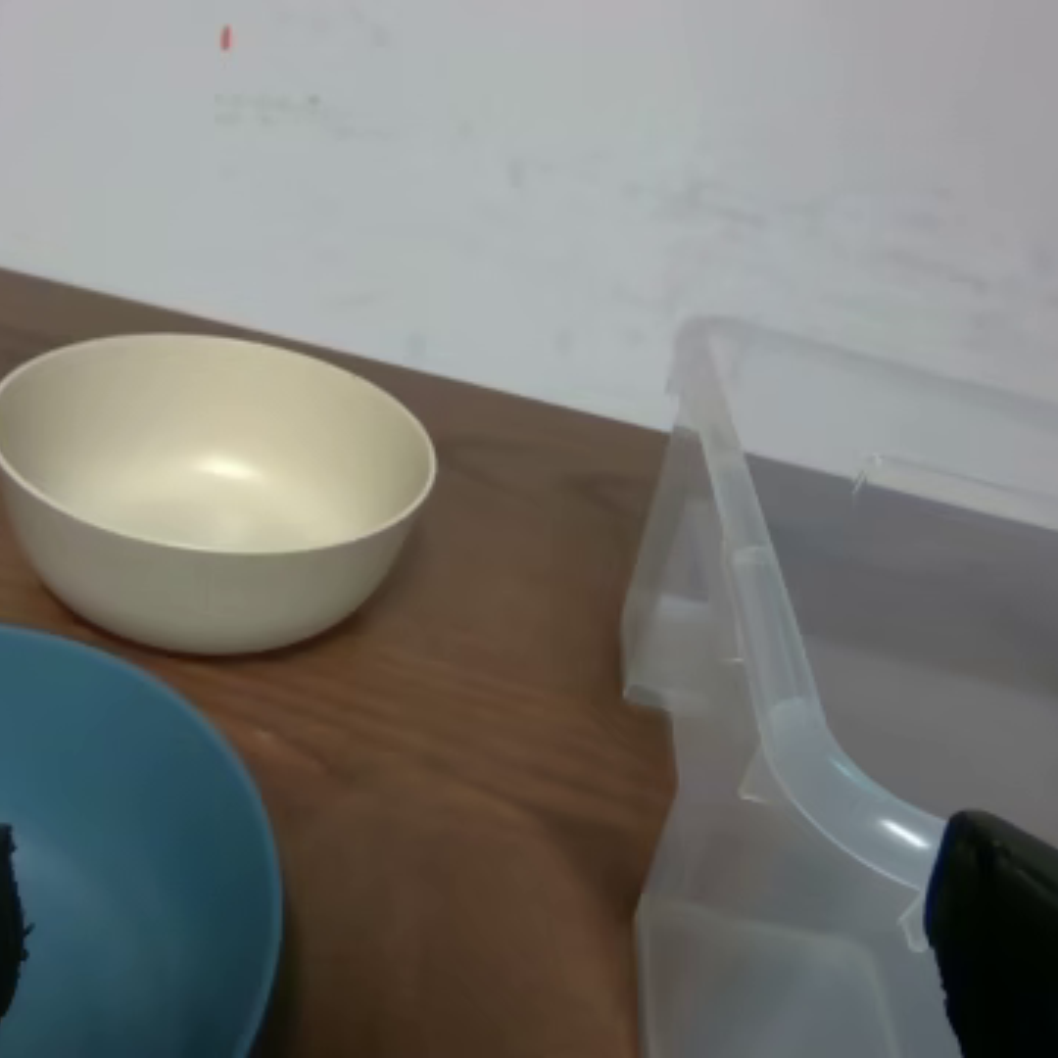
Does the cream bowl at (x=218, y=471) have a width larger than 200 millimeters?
No
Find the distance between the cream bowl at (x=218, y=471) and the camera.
Roughly 438 millimeters
